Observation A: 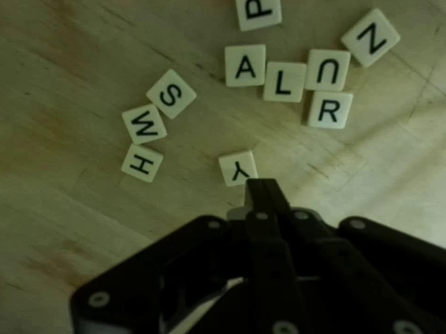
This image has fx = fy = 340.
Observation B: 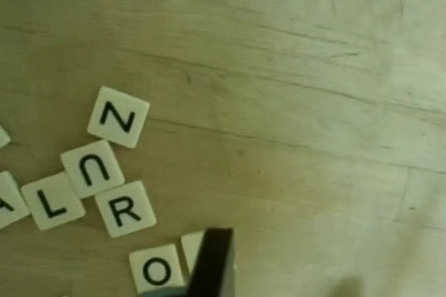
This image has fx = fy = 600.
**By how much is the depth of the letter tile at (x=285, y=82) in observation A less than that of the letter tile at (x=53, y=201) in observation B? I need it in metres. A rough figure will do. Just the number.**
0.07

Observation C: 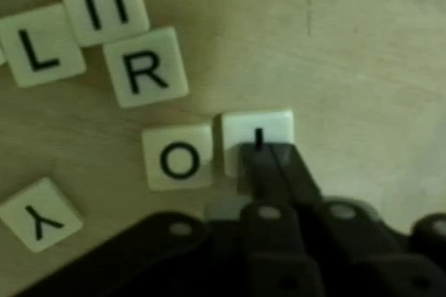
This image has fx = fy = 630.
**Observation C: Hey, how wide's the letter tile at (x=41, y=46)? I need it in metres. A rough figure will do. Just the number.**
0.02

